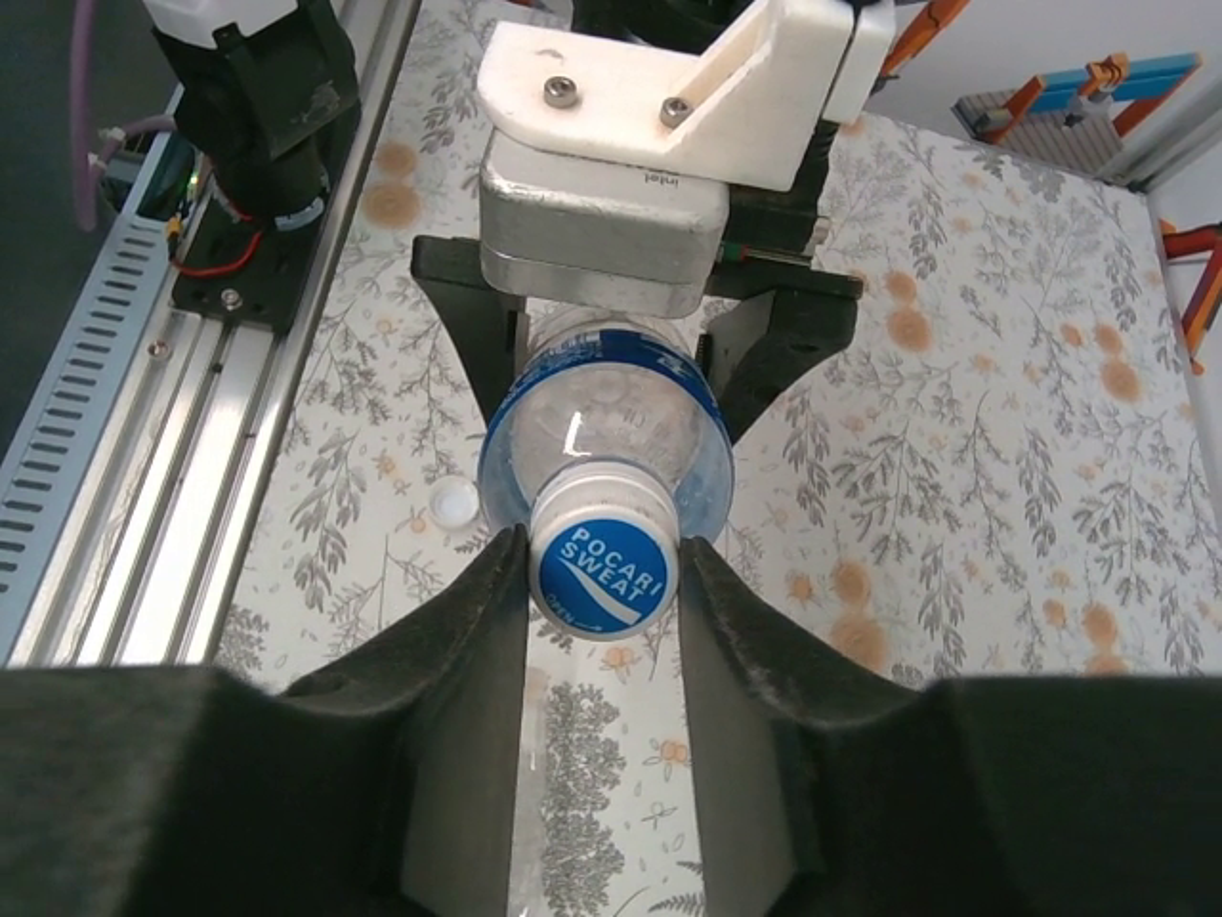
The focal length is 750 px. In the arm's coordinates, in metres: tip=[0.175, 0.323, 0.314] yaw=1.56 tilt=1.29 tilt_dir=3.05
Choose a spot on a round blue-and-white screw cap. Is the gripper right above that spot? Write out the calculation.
Round blue-and-white screw cap: pixel (602, 574)
Spot straight below the gripper: (605, 552)
Offset right in the picture ≈ -0.002 m
Offset up in the picture ≈ -0.006 m
Picture right, in the arm's axes = (cos(yaw), sin(yaw)) = (cos(1.56), sin(1.56)) = (0.011, 1.000)
Picture up, in the arm's axes = (-sin(yaw), cos(yaw)) = (-1.000, 0.011)
Move = offset right × picture right + offset up × picture up = -0.002 × (0.011, 1.000) + (-0.006) × (-1.000, 0.011) = (0.006, -0.002) m
Target = tip + move = (0.175, 0.323) + (0.006, -0.002) = (0.181, 0.321) m
Distance to move = √(0.006² + (-0.002)²) = 0.006 m
Lined up (within 0.02 m)? 0.006 < 0.02, so yes
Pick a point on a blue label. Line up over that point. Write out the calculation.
Blue label: pixel (623, 346)
Spot straight below the gripper: (605, 552)
Offset right in the picture ≈ 0.006 m
Offset up in the picture ≈ 0.054 m
Picture right, in the arm's axes = (cos(yaw), sin(yaw)) = (cos(1.56), sin(1.56)) = (0.011, 1.000)
Picture up, in the arm's axes = (-sin(yaw), cos(yaw)) = (-1.000, 0.011)
Move = offset right × picture right + offset up × picture up = 0.006 × (0.011, 1.000) + 0.054 × (-1.000, 0.011) = (-0.054, 0.007) m
Target = tip + move = (0.175, 0.323) + (-0.054, 0.007) = (0.121, 0.330) m
Distance to move = √((-0.054)² + 0.007²) = 0.054 m
Lined up already (within 0.02 m)? 0.054 ≥ 0.02, so no
